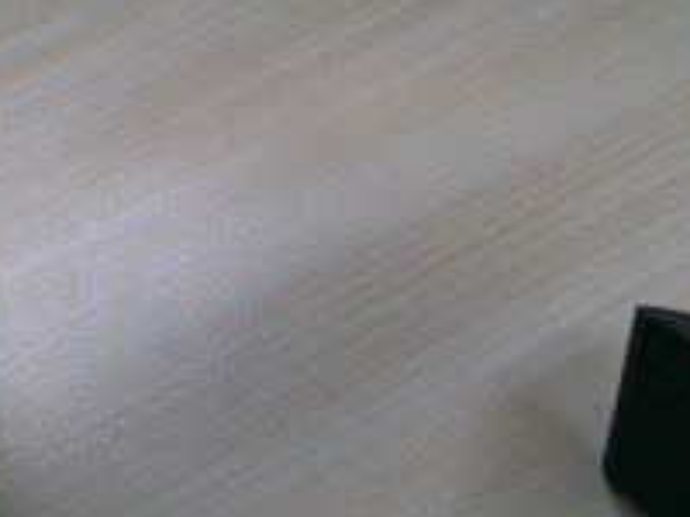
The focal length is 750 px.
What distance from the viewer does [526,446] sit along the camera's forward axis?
0.406 feet

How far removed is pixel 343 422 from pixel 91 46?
0.092m

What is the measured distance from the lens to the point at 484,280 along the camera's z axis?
13.8 centimetres

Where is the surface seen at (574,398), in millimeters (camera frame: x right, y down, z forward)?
(36, 23, 130)

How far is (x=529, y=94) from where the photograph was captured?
0.162 metres

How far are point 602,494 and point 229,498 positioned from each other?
57 mm

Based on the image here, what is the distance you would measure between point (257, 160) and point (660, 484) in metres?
0.084

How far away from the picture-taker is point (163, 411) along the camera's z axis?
4.51 inches

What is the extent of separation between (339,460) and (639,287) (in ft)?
0.207

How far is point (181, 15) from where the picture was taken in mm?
157

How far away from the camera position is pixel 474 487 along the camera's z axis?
0.119 metres

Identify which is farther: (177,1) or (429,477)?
(177,1)

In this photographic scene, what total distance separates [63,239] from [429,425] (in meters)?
0.069

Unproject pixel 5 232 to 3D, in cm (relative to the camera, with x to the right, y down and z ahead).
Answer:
(-6.0, -0.5, 12.5)

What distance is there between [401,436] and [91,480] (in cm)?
4.9

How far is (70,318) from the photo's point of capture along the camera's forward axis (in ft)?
0.391

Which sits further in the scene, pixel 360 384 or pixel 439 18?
pixel 439 18

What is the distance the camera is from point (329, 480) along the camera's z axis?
4.51 inches

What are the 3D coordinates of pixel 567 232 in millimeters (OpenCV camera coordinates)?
(39, -4, 147)

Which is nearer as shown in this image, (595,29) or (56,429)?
(56,429)

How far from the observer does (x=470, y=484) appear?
4.67 inches
